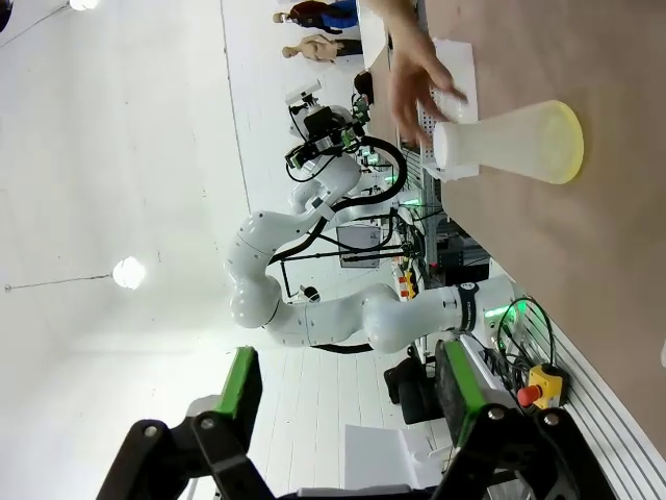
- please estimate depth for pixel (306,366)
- 347.7 cm.
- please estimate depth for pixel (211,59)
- 372.3 cm.
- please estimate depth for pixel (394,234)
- 270.5 cm.
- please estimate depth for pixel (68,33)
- 311.6 cm.
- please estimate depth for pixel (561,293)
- 44.9 cm.
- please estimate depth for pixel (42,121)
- 317.8 cm.
